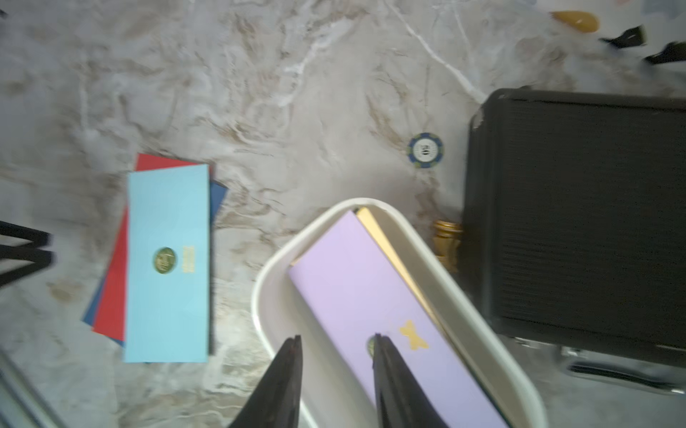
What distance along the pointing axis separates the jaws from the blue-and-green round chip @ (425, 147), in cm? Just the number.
22.2
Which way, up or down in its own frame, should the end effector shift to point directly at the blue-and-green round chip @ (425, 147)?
up
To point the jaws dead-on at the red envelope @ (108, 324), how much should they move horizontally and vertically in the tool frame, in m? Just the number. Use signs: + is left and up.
0.290, -0.165
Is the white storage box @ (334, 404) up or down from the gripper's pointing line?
down
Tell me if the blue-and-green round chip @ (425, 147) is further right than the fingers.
Yes.
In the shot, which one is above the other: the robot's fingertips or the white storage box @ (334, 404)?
The robot's fingertips.
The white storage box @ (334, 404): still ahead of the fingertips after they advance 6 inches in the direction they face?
No.
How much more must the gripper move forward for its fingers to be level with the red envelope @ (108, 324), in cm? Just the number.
14.7
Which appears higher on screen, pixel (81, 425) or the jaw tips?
The jaw tips.
